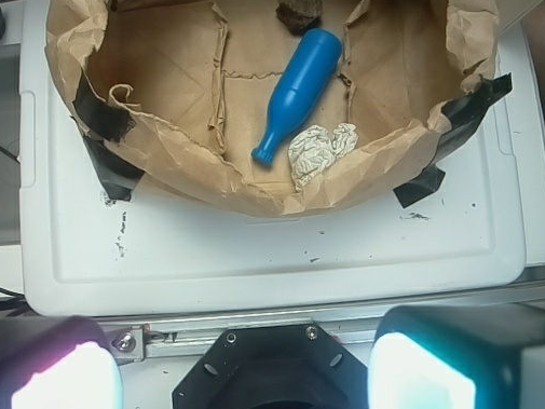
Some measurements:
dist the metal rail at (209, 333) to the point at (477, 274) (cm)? approx 22.0 cm
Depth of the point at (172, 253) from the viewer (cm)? I'd say 27.8 cm.
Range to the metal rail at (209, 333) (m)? Roughly 0.275 m.
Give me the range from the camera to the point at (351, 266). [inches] The point at (351, 266) sits about 11.4 in away.
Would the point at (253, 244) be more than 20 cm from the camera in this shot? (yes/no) Yes.
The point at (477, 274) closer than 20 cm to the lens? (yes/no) No.
